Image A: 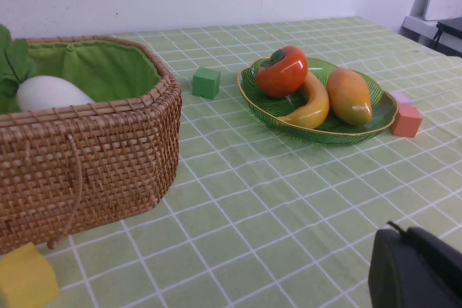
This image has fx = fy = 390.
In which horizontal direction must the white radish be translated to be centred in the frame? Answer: right
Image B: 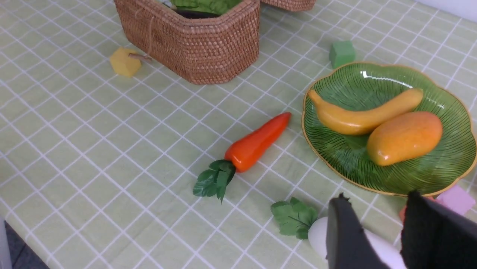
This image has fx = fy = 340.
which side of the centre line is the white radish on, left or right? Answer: right
